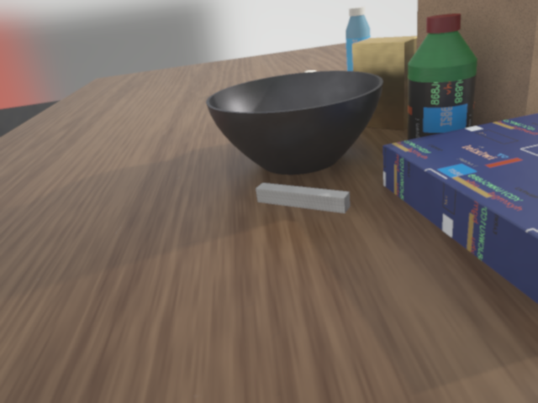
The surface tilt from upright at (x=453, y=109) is 0°.
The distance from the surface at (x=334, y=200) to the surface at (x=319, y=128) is 7.0 cm.
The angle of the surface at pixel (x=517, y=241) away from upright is 0°.
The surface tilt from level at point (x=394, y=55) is 90°.
